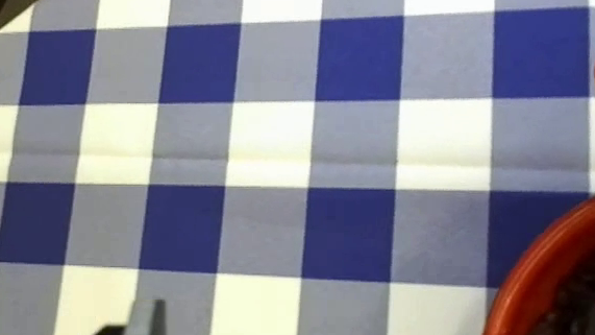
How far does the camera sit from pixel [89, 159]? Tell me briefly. The distance from the camera to pixel [89, 159] is 397 millimeters.
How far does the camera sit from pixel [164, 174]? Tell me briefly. The distance from the camera to pixel [164, 174] is 386 millimeters.
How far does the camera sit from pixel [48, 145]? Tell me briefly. The distance from the camera to pixel [48, 145] is 404 millimeters.
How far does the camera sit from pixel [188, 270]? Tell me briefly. The distance from the camera to pixel [188, 270] is 368 millimeters.
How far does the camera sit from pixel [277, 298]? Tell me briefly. The distance from the camera to pixel [277, 298] is 356 millimeters.
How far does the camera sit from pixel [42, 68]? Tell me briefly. The distance from the camera to pixel [42, 68] is 419 millimeters.
